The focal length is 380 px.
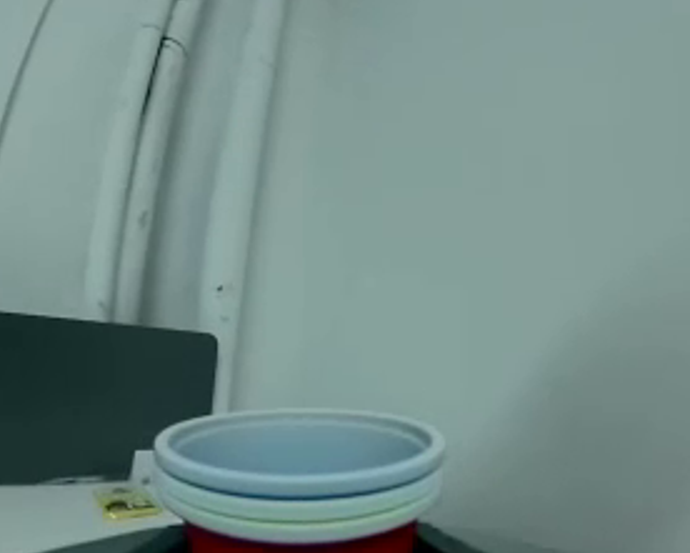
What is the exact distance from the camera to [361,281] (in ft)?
2.510

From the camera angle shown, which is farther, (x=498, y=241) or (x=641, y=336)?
(x=498, y=241)

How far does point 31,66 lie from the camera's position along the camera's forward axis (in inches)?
20.34

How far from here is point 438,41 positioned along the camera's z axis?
2.464ft

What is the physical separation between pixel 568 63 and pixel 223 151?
24.41 inches

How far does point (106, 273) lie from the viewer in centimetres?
51.3

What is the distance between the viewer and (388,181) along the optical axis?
2.534 ft

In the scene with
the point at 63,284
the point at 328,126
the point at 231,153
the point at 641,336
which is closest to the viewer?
the point at 641,336

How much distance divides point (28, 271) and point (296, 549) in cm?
68.0

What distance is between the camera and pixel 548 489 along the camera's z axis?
43.2cm

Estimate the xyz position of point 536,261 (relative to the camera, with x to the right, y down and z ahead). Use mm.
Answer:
(278, -28, 532)

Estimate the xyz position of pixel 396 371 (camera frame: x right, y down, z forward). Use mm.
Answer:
(93, 168, 657)

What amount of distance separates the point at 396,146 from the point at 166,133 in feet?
1.460

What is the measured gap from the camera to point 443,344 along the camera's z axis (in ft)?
1.990

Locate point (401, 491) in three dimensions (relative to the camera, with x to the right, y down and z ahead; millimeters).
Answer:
(12, 42, 66)

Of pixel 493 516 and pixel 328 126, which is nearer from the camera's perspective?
pixel 493 516

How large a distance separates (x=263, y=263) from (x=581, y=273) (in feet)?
2.002

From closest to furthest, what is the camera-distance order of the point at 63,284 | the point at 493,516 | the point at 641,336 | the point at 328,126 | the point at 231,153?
the point at 641,336, the point at 493,516, the point at 63,284, the point at 231,153, the point at 328,126

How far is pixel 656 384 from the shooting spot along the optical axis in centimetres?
38.3

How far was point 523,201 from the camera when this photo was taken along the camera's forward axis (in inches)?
22.24

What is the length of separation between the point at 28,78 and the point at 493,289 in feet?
2.815

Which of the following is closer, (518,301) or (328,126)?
(518,301)

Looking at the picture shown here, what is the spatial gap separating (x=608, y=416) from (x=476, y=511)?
0.238 metres
